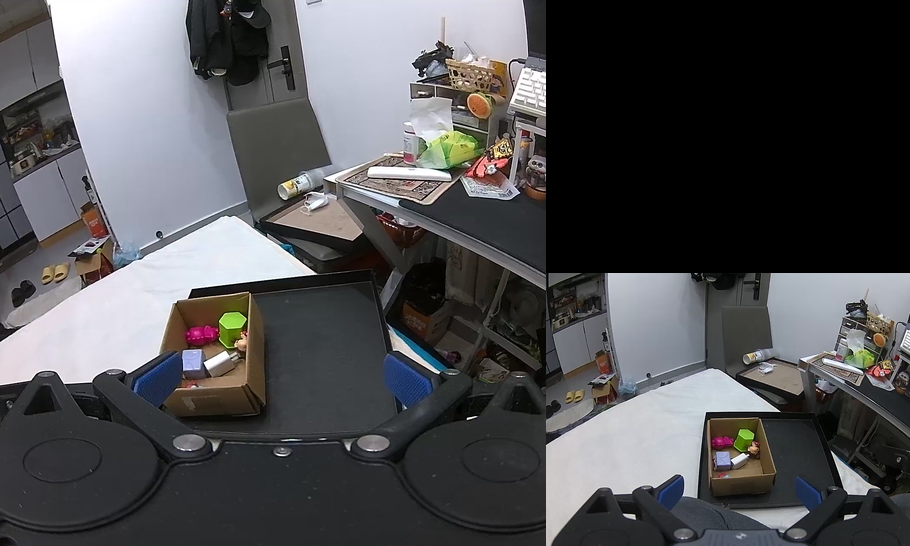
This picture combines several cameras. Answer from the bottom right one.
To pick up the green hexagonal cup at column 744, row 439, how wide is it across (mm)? 49 mm
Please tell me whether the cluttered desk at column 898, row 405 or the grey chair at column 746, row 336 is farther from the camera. the grey chair
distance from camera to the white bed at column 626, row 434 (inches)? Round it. 25 in
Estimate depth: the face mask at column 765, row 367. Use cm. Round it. 109 cm
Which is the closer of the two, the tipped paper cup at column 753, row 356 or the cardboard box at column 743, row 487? the cardboard box
